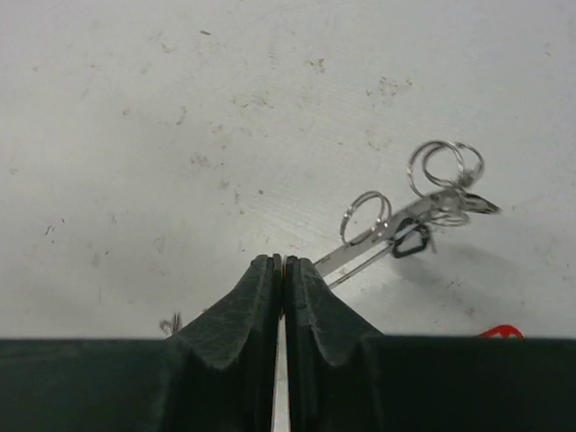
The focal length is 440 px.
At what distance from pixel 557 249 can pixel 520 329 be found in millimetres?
62

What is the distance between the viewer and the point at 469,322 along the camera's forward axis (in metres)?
0.29

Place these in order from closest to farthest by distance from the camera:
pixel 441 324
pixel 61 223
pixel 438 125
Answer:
pixel 441 324
pixel 438 125
pixel 61 223

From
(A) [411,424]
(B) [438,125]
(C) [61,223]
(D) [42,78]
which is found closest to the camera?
(A) [411,424]

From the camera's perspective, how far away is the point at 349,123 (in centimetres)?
36.1

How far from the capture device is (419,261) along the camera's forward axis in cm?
31.3

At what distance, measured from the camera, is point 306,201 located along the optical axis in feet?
1.14

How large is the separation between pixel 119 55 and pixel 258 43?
0.15 metres

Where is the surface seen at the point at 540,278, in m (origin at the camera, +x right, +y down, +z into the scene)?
(0.171, 0.042, 0.292)

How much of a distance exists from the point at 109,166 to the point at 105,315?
135 millimetres

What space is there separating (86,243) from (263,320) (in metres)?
0.33

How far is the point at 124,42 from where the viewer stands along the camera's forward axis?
447mm

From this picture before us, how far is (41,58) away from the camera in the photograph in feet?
1.53

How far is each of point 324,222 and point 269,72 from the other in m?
0.15

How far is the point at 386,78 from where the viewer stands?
1.204 ft

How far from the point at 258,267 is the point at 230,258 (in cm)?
22.2

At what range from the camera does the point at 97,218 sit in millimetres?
386

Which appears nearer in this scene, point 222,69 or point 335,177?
point 335,177

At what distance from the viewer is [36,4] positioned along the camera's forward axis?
0.50m

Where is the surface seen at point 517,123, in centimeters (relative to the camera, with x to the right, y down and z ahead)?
(17.6, -7.1, 33.0)

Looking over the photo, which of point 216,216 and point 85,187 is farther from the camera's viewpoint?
point 85,187

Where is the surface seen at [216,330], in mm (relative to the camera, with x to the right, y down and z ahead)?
(-13, 22, 82)

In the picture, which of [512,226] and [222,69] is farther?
[222,69]
